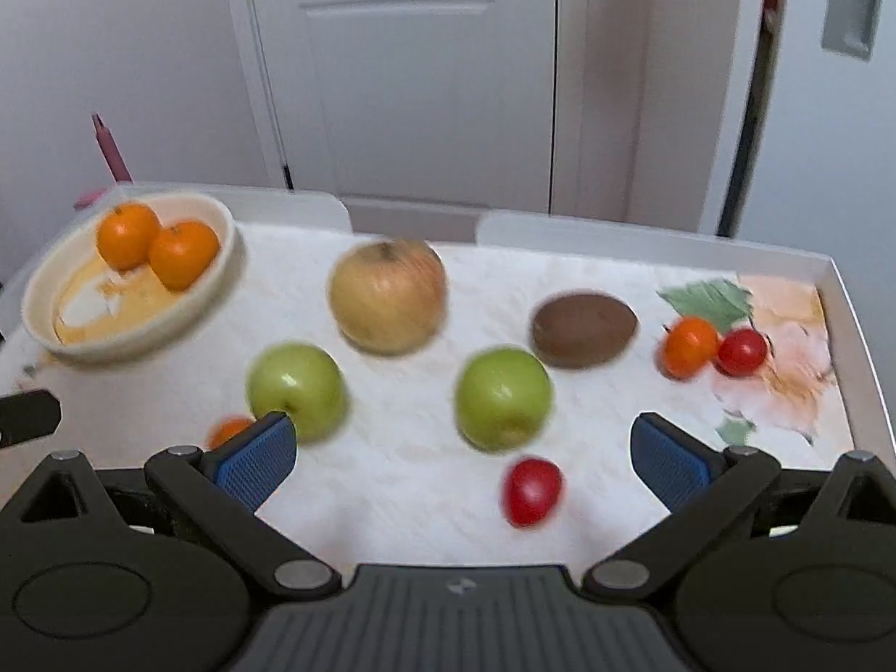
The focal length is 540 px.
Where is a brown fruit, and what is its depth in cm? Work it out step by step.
Pixel: (579, 330)
Endpoints: (531, 330), (636, 330)
Size in the image = 636 - 531 = 105 px
Real size ≈ 6.5 cm
Depth = focal length · real size / size in the image = 540 · 6.5 / 105 = 33.4 cm
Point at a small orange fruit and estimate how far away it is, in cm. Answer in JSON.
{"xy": [127, 231], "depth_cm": 39.4}
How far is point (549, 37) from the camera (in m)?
1.10
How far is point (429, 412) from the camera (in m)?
0.31
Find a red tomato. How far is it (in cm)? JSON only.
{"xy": [534, 483], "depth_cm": 24.4}
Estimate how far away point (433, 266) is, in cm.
32.3
